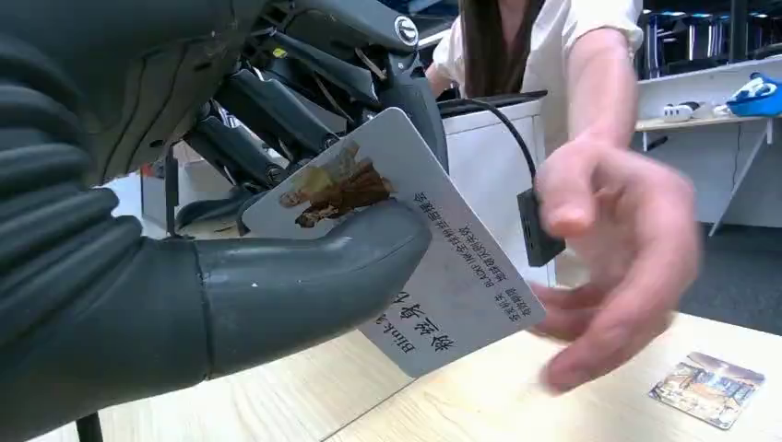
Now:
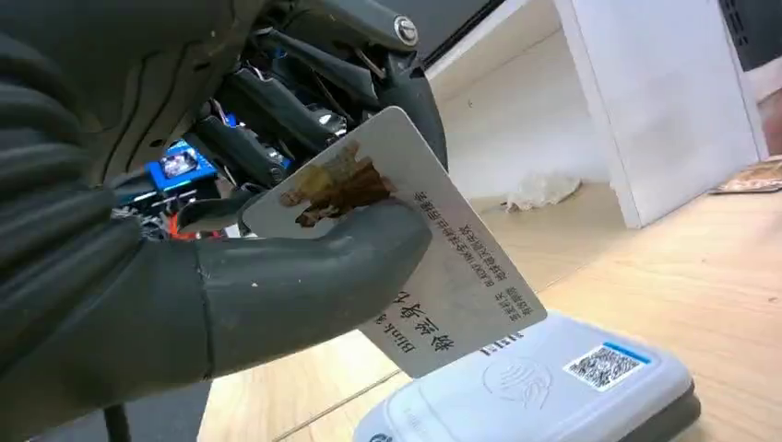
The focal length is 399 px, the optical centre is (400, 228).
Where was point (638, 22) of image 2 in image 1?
[468, 185]
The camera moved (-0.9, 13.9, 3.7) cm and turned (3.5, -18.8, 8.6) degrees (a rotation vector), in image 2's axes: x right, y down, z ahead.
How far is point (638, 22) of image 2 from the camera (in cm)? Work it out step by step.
Match in image 1: (468, 185)
Lens distortion: small
Corrected for the turn = (468, 185) rotated by (-3.5, 18.8, -8.6) degrees = (608, 185)
Parallax in y = 185 - 22 = 163 px
Pixels from centre = 185 - 228 = -43 px
Depth = (focal length * move down - pixels from centre * move ahead) / parallax = (399 * 13.9 - (-43) * 3.7) / 163 = (5546.1 - (-159.1)) / 163 = 5705.2 / 163 = 35.0 cm
